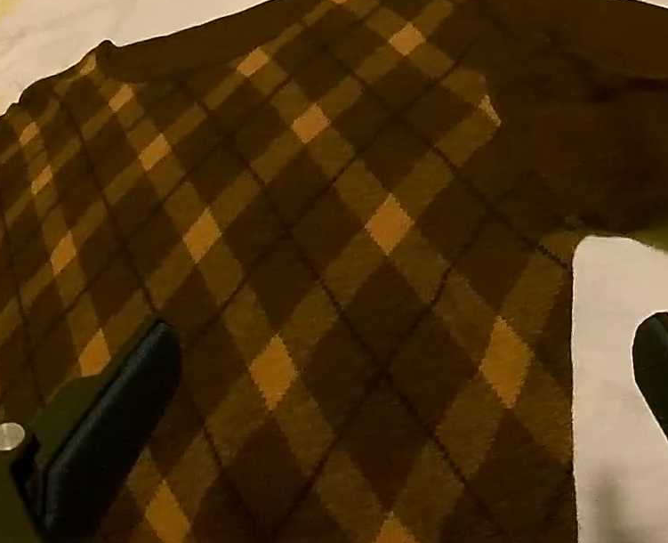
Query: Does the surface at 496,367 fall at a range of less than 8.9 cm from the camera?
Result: no
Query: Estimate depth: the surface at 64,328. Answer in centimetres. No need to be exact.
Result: About 24 cm from the camera.
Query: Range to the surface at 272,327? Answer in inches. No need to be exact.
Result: It's roughly 8 in from the lens.
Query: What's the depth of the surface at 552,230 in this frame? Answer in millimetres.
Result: That's 186 mm.
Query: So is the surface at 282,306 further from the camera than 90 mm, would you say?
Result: yes
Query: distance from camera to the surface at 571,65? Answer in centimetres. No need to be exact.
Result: The camera is 22 cm from the surface at 571,65.
